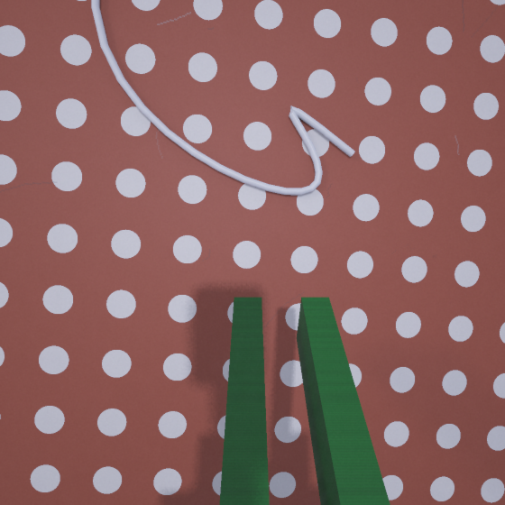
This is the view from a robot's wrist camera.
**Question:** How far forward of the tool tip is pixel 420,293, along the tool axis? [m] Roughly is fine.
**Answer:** 0.05

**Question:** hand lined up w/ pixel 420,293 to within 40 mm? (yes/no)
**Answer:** No.

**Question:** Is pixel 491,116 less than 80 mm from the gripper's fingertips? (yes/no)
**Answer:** No.

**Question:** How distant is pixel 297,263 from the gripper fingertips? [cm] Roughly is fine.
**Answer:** 6

